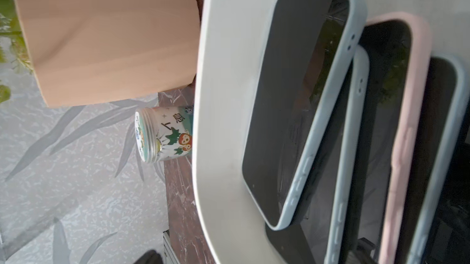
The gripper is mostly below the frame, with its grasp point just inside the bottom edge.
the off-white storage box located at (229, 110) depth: 17.7 centimetres
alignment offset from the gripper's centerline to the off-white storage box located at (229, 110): left 2.1 centimetres and up 2.7 centimetres
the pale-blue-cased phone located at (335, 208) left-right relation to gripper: right
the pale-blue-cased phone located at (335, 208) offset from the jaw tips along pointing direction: 3.0 centimetres
